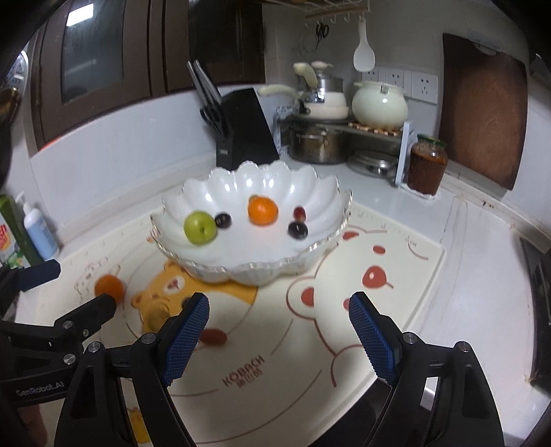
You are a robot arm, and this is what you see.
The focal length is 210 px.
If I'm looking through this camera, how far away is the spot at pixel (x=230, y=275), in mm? 196 mm
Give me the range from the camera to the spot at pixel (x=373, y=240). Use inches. 12.2 in
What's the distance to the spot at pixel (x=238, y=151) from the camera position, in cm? 49.3 cm
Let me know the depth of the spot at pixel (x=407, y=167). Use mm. 437 mm
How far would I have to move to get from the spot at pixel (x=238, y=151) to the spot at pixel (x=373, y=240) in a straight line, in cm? 38.0 cm
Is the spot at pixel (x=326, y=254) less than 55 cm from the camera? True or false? true
